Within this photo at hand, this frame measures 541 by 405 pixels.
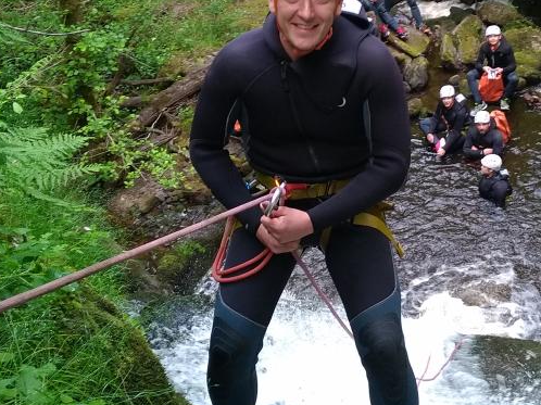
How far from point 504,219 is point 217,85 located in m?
6.79

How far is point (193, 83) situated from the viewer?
33.2ft

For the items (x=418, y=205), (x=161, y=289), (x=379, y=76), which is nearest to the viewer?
(x=379, y=76)

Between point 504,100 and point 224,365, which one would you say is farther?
point 504,100

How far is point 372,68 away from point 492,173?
6.85 m

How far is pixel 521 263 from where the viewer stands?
315 inches

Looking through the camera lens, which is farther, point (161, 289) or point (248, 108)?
point (161, 289)

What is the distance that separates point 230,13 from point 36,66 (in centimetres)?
634

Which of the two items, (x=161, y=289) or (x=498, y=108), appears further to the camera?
(x=498, y=108)

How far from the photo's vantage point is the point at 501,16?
12.5 metres

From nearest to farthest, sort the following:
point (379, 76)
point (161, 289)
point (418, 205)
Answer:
point (379, 76) < point (161, 289) < point (418, 205)

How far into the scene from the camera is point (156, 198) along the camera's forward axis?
8.88 meters

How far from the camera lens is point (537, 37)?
11.9 meters

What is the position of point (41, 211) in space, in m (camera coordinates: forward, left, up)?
(5.13, 1.52, -0.04)

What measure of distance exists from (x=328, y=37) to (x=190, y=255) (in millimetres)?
5702

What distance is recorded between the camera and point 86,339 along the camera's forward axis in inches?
138

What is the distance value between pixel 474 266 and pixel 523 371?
3314 millimetres

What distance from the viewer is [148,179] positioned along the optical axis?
29.4 feet

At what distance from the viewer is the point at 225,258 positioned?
3.06m

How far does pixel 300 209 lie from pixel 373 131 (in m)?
0.47

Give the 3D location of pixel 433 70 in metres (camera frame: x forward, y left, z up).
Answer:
(12.31, -2.85, 2.30)

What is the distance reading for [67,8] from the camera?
821 centimetres

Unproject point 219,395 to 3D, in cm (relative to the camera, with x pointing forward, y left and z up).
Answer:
(312, 20, -78)
